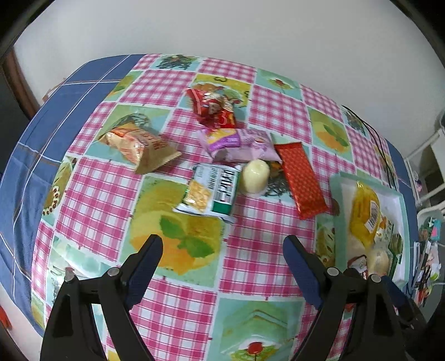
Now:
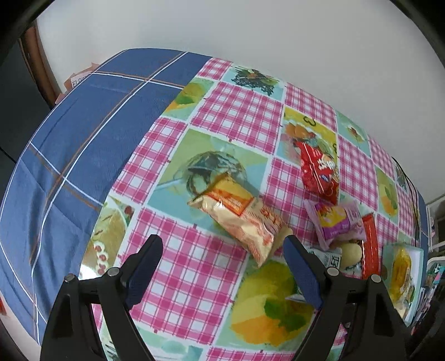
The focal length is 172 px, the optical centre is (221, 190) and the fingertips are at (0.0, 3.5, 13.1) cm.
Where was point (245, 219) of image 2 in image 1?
[125, 138]
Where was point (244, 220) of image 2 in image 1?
[125, 139]
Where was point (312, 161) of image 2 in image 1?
[198, 98]
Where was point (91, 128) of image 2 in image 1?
[58, 122]
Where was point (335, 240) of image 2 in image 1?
[227, 156]
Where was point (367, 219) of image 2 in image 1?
[290, 147]
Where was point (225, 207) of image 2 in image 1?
[115, 134]
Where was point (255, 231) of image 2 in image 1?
[132, 145]
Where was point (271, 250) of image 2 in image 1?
[145, 157]
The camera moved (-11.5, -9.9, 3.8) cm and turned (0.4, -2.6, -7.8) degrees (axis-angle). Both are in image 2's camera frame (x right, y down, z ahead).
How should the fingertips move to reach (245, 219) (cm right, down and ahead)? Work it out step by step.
In image 1: (125, 138)
Lens distortion: too large to triangulate
Estimated depth ~ 14.1 cm
Right of the camera = (x - centre x) * depth / focal length = (245 - 221) * 14.1 / 172 = 2.0 cm
Down from the camera = (y - centre y) * depth / focal length = (219 - 190) * 14.1 / 172 = 2.4 cm
Offset = (right, down, depth) - fingertips = (2.0, 2.4, 14.1) - (0.0, 3.5, 13.1) = (2.0, -1.1, 1.0) cm
Between the fingers? maybe
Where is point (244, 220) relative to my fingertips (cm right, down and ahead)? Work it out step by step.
In image 1: (125, 139)
Lens distortion: too large to triangulate
Estimated depth ~ 14.1 cm
Right of the camera = (x - centre x) * depth / focal length = (244 - 221) * 14.1 / 172 = 1.9 cm
Down from the camera = (y - centre y) * depth / focal length = (220 - 190) * 14.1 / 172 = 2.5 cm
Offset = (right, down, depth) - fingertips = (1.9, 2.5, 14.1) - (0.0, 3.5, 13.1) = (1.9, -1.0, 1.0) cm
Between the fingers? maybe
